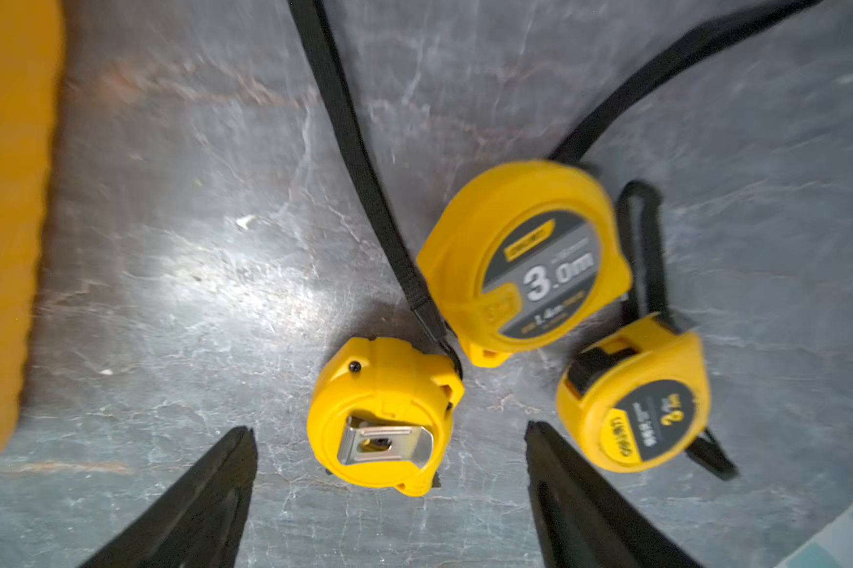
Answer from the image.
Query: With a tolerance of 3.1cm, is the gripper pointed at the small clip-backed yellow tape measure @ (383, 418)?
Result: Yes.
